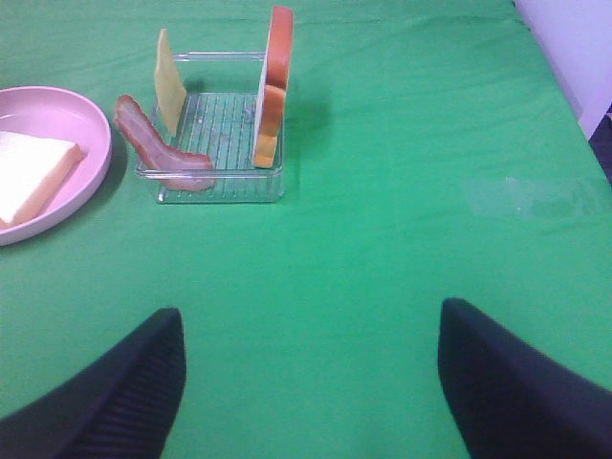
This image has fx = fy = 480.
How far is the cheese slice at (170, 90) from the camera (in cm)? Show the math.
Actual size ≈ 9.6 cm
Opposite edges: (160, 33), (177, 126)
Size in pixels = sqrt((177 - 160)^2 + (126 - 33)^2) = 95 px
Depth = focal length * actual size / size in pixels = 480 * 9.6 / 95 = 48.5 cm
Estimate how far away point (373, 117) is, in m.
0.548
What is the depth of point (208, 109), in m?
0.555
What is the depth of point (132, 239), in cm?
43.7
